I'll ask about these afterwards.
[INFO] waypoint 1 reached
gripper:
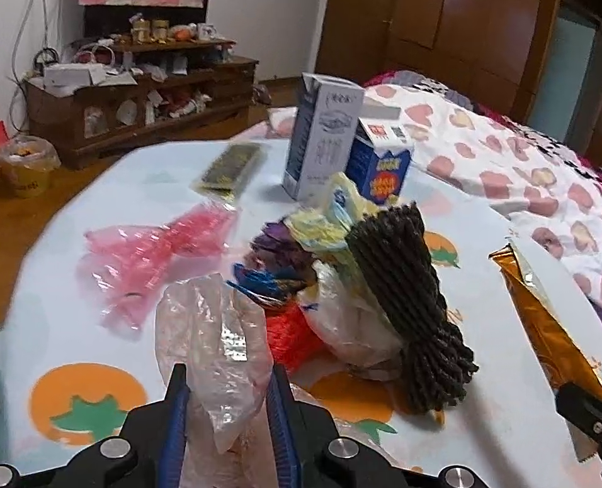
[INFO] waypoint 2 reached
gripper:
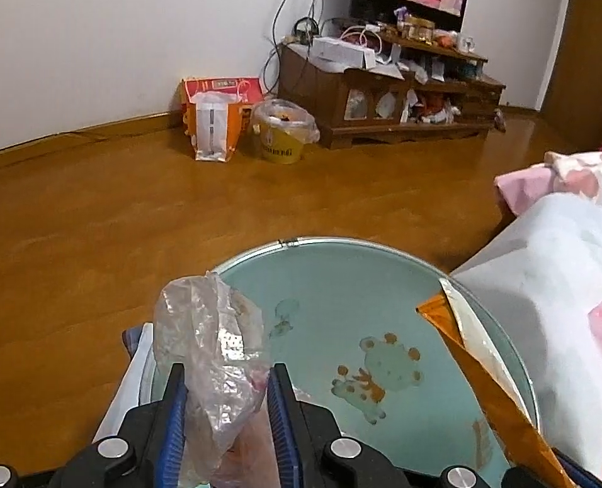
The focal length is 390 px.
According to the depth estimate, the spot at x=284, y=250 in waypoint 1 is 28 cm from the camera.
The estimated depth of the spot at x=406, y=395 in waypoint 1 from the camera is 23 cm.
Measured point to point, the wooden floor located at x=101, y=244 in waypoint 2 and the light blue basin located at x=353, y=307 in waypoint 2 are 102 cm apart.
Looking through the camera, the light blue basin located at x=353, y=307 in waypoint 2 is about 29 cm away.
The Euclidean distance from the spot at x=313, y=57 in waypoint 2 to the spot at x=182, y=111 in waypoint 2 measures 67 cm.
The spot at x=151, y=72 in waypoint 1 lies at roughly 175 cm from the camera.
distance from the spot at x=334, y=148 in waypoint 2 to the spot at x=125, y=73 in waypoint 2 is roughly 101 cm
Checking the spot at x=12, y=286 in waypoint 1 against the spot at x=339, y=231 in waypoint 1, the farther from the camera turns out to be the spot at x=12, y=286 in waypoint 1.
